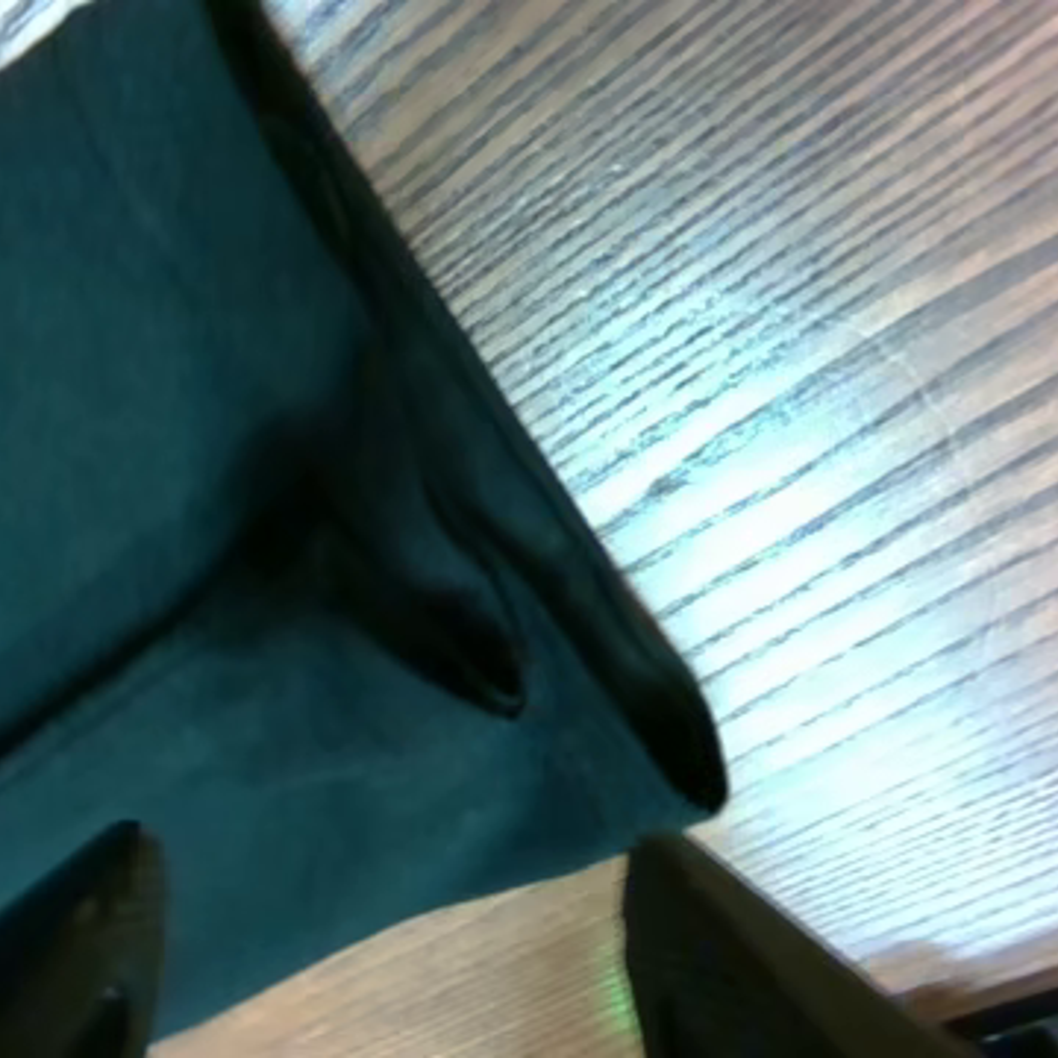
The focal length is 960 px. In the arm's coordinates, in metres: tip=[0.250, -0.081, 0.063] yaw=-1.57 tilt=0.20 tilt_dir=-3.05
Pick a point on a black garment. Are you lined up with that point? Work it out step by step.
Black garment: pixel (36, 530)
Going straight down, the gripper lands at: (385, 484)
Error right in the picture: about -0.058 m
Error up in the picture: about -0.010 m
Picture right, in the arm's axes = (cos(yaw), sin(yaw)) = (cos(-1.57), sin(-1.57)) = (0.001, -1.000)
Picture up, in the arm's axes = (-sin(yaw), cos(yaw)) = (1.000, 0.001)
Move = error right * picture right + error up * picture up = -0.058 * (0.001, -1.000) + (-0.010) * (1.000, 0.001) = (-0.010, 0.058) m
Goal = tip + move = (0.250, -0.081) + (-0.010, 0.058) = (0.240, -0.023) m
Distance to move = sqrt((-0.010)^2 + 0.058^2) = 0.059 m
Lined up (within 0.02 m)? 0.059 >= 0.02, so no
